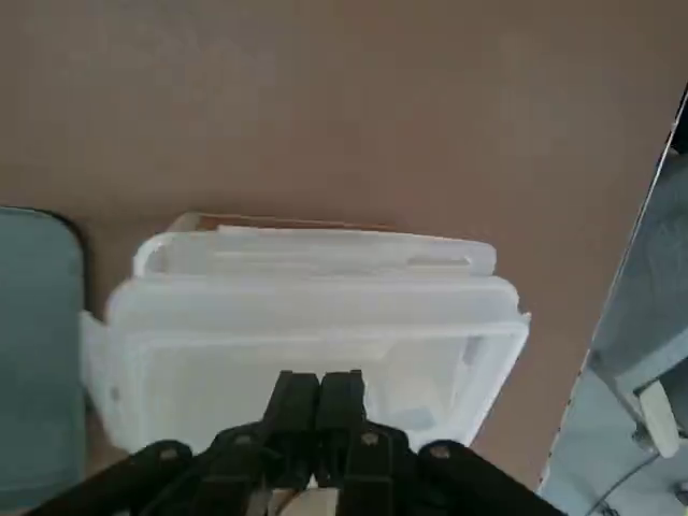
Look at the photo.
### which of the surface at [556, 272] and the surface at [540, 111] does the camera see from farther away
surface at [556, 272]

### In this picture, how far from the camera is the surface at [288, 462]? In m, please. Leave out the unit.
0.110

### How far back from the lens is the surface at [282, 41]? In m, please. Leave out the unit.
0.306

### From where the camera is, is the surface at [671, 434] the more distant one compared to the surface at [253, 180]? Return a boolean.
true

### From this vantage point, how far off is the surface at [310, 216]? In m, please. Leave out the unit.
0.351

